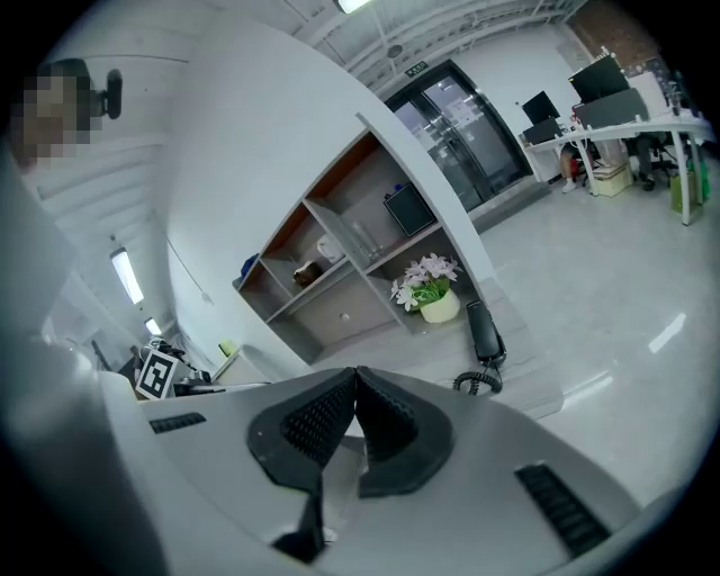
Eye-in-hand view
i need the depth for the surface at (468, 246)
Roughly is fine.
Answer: around 0.50 meters
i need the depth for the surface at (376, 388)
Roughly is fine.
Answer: around 0.08 meters
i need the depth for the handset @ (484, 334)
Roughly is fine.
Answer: around 0.30 meters
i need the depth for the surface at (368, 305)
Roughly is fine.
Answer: around 0.72 meters
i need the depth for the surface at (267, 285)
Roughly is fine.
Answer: around 0.86 meters
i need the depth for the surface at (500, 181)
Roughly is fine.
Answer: around 2.11 meters
